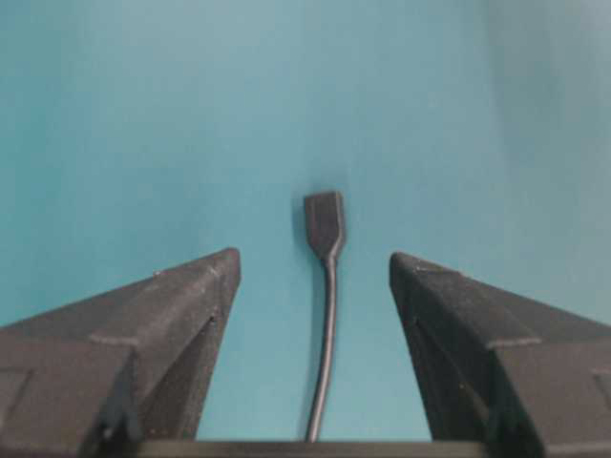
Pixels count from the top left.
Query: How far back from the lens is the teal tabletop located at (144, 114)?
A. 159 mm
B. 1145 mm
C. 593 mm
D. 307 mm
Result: D.
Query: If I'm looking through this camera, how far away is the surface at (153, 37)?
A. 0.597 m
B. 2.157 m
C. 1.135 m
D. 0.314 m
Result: D.
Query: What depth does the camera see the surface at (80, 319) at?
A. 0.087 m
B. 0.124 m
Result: A.
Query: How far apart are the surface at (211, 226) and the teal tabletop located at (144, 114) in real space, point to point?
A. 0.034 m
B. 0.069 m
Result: B.
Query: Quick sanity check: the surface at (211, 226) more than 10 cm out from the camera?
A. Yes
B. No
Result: A.
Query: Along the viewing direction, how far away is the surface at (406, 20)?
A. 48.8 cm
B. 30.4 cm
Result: B.
